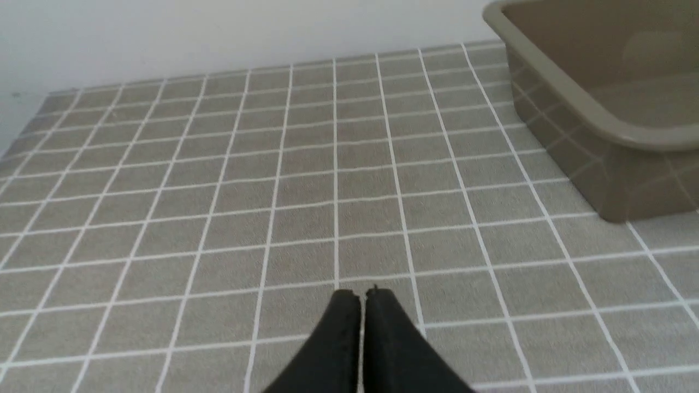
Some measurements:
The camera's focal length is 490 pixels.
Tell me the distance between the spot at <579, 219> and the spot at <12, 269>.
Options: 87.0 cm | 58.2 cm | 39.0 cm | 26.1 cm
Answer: 39.0 cm
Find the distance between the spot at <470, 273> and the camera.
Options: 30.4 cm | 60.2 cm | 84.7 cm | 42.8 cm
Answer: 30.4 cm
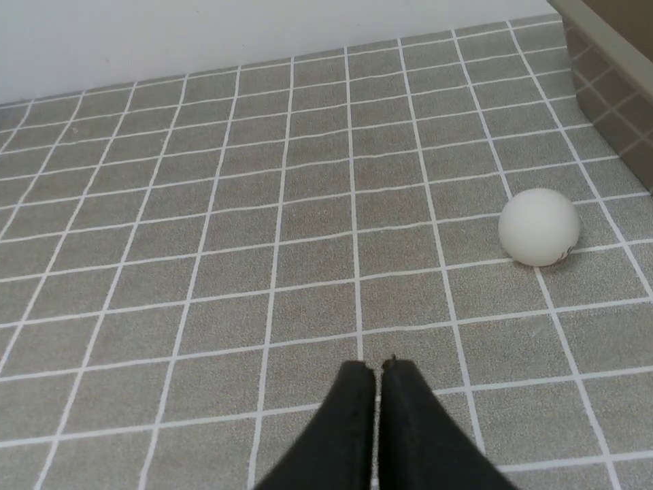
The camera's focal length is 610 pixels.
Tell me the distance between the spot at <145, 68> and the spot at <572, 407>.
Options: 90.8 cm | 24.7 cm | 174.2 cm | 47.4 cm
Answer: 47.4 cm
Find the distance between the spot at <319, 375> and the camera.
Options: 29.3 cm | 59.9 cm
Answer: 29.3 cm
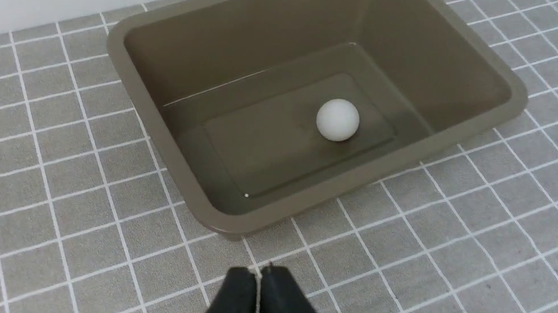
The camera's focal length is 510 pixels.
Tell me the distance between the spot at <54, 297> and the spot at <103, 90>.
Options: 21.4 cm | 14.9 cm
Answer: 21.4 cm
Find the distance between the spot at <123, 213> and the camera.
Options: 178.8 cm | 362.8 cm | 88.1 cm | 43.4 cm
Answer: 43.4 cm
